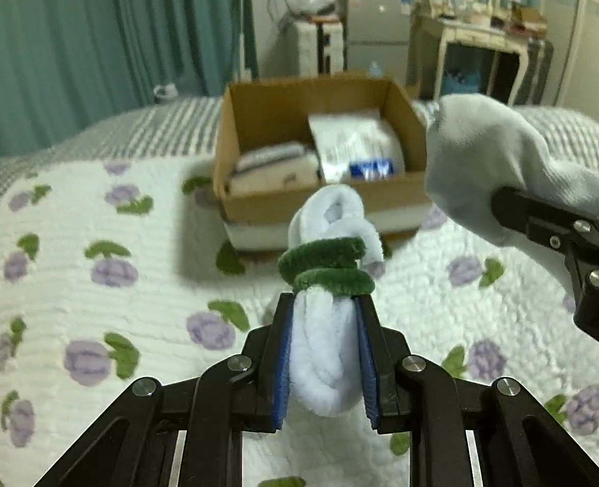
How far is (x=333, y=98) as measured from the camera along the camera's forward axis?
37.9 centimetres

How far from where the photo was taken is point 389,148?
0.35m

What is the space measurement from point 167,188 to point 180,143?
10.5cm

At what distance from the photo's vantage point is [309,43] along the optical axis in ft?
4.76

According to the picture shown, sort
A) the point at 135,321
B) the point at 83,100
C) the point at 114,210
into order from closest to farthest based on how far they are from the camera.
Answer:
the point at 135,321, the point at 114,210, the point at 83,100

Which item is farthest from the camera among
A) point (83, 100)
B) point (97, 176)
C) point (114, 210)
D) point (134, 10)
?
point (134, 10)

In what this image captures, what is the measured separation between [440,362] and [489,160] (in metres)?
0.21

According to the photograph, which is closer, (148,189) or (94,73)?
(148,189)

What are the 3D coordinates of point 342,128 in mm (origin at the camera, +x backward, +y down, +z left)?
(-363, -141, -52)

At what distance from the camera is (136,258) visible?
29.8 cm

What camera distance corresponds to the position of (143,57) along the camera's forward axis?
1.69m

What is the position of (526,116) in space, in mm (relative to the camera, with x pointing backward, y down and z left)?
(-380, -203, -367)

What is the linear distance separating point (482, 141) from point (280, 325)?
107 millimetres

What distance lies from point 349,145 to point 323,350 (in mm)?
297

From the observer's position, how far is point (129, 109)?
1.76 m

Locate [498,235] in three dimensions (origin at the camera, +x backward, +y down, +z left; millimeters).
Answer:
(-127, -3, -93)

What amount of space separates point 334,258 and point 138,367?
0.20 meters

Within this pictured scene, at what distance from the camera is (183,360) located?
0.800 ft

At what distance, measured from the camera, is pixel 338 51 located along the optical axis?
1.51 meters

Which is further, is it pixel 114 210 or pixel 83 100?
pixel 83 100

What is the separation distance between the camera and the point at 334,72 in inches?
63.16

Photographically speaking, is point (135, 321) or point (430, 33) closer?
point (135, 321)

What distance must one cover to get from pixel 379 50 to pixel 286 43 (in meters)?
0.59
